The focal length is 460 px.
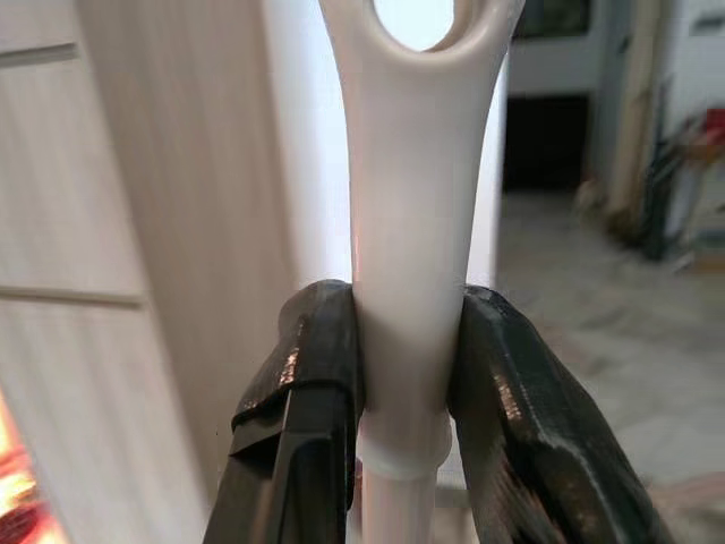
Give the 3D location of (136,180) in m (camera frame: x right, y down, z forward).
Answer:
(-0.302, -0.120, 0.603)

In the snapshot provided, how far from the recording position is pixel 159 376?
71.4cm

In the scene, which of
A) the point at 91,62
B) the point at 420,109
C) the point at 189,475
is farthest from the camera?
the point at 189,475

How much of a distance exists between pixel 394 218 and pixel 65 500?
1.17m

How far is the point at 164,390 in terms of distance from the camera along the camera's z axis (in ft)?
2.38

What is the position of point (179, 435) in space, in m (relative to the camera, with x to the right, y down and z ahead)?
(-0.309, 0.270, 0.760)

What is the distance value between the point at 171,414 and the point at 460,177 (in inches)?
31.03

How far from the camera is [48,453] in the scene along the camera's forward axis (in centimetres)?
88.9

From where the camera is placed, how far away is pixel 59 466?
898mm

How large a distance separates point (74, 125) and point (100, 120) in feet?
0.12

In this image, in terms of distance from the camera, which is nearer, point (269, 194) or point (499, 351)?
point (499, 351)

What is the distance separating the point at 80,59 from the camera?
0.51m

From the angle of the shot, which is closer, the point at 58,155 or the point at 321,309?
the point at 321,309

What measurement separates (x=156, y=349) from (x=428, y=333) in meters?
0.69

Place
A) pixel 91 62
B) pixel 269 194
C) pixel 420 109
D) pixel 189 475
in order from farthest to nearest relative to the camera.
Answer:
pixel 269 194 > pixel 189 475 > pixel 91 62 > pixel 420 109

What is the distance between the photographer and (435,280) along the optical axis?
0.254 feet

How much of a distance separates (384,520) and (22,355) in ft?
2.99

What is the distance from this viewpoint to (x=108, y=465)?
0.85m

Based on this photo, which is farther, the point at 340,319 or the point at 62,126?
the point at 62,126

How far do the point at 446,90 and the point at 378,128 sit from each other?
1.1 cm

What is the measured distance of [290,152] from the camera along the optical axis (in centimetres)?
98.9

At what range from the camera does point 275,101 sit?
92.4 centimetres

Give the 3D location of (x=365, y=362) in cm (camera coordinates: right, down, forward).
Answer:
(0.0, 1.7, 8.5)
